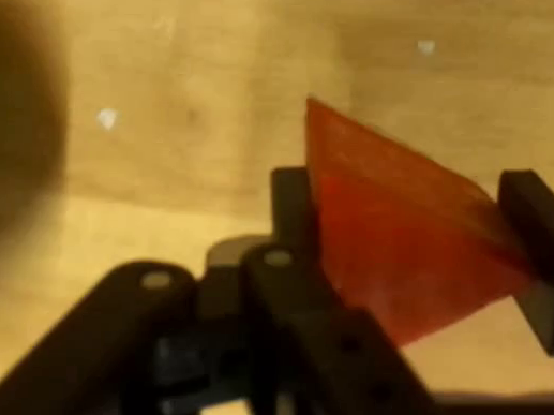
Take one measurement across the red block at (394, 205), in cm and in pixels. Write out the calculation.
Actual size ~ 5.0 cm
Endpoints: (345, 116), (457, 321)
Apparent size = sqrt((457 - 345)**2 + (321 - 116)**2) = 234 px
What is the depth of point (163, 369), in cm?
11.2
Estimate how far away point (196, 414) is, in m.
0.12
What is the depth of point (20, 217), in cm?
26.2
